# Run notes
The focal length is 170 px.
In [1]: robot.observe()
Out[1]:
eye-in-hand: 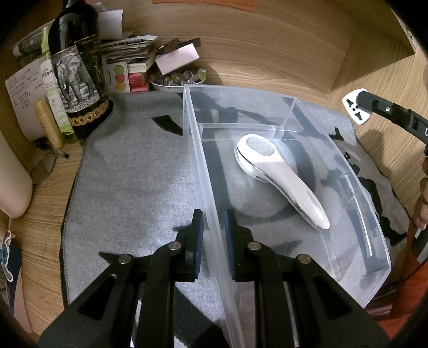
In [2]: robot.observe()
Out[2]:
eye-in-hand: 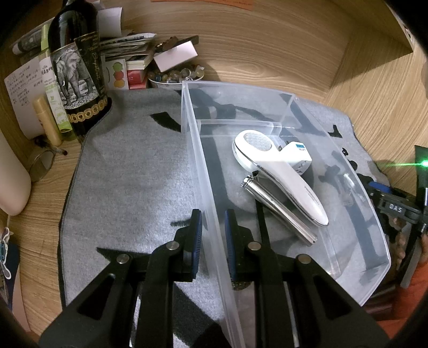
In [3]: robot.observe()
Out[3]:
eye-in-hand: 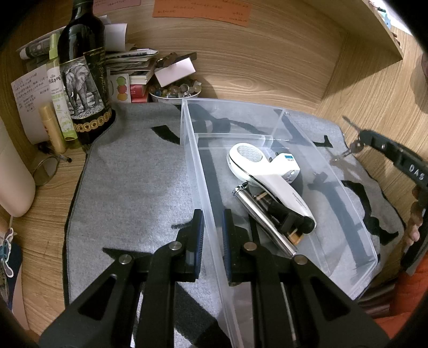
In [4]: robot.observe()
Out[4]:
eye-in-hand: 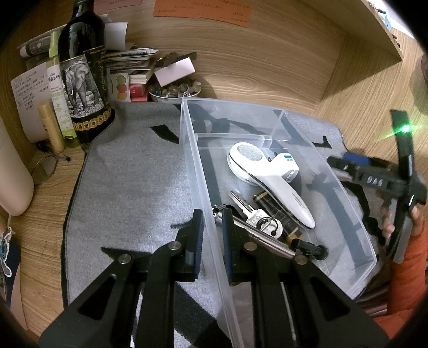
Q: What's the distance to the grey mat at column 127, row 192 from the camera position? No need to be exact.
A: 172 millimeters
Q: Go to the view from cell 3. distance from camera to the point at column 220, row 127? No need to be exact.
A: 233 millimeters
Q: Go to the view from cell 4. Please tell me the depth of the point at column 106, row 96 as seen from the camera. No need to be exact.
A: 177 millimeters
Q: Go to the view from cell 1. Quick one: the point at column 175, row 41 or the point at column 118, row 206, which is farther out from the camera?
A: The point at column 175, row 41
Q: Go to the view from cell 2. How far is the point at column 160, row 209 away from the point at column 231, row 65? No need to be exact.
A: 340 millimeters
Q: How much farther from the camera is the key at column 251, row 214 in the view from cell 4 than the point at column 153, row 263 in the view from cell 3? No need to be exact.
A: 111 millimeters
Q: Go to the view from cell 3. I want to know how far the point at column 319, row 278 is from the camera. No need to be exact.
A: 50 millimeters
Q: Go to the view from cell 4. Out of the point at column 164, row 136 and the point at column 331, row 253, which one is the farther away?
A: The point at column 164, row 136
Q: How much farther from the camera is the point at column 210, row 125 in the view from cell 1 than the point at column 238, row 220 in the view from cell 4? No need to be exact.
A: 52 millimeters
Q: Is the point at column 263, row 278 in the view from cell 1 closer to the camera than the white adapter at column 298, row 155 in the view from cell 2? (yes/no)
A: Yes
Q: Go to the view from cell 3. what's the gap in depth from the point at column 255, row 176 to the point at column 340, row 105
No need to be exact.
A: 165 millimeters
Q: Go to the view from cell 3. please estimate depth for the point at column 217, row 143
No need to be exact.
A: 250 millimeters
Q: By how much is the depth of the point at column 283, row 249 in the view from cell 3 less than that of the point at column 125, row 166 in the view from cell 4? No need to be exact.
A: 48 millimeters
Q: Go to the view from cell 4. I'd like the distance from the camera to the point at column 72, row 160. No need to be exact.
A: 192 millimeters
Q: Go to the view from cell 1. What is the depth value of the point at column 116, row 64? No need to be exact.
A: 174 millimeters
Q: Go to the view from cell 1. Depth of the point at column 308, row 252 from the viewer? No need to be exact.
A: 143 millimeters
